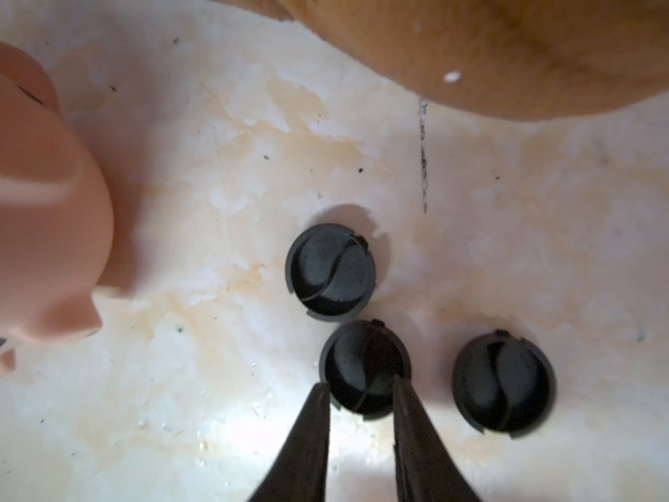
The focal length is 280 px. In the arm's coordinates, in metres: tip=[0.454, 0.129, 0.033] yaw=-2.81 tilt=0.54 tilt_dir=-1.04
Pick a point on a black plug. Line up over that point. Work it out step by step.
Black plug: pixel (364, 369)
Going straight down, the gripper lands at: (365, 383)
Gap right in the image ≈ 0.000 m
Gap up in the image ≈ 0.005 m
Image right, in the arm's axes = (cos(yaw), sin(yaw)) = (cos(-2.81), sin(-2.81)) = (-0.946, -0.326)
Image up, in the arm's axes = (-sin(yaw), cos(yaw)) = (0.326, -0.946)
Move = gap right × image right + gap up × image up = 0.000 × (-0.946, -0.326) + 0.005 × (0.326, -0.946) = (0.002, -0.005) m
Goal = tip + move = (0.454, 0.129) + (0.002, -0.005) = (0.456, 0.124) m
Distance to move = √(0.002² + (-0.005)²) = 0.005 m
Lined up to begin with (within 0.02 m)? 0.005 < 0.02, so yes
